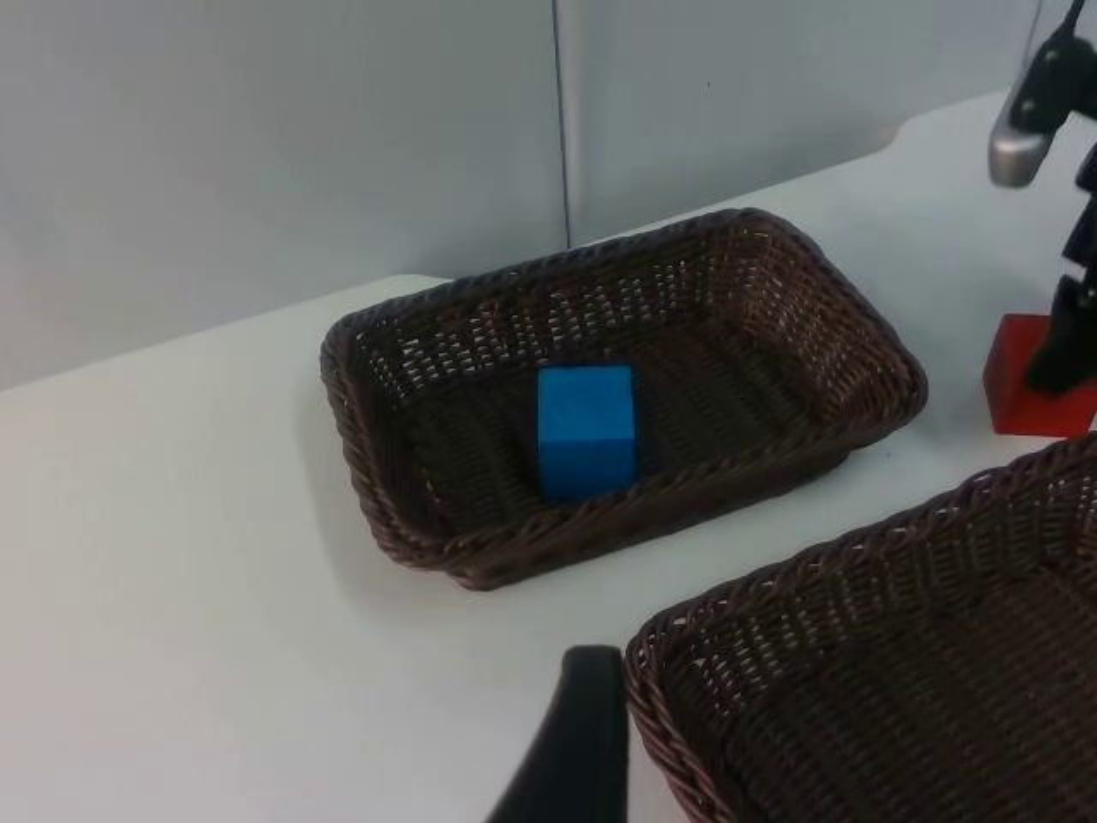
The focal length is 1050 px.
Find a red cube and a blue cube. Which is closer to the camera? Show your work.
Red cube: pixel (1024, 408), depth ≈ 58.6 cm
Blue cube: pixel (587, 431), depth ≈ 52.8 cm
Comparison: 52.8 < 58.6
Closer to the camera: blue cube
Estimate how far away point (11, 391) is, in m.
0.672
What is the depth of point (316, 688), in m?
0.514
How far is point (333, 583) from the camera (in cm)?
55.6
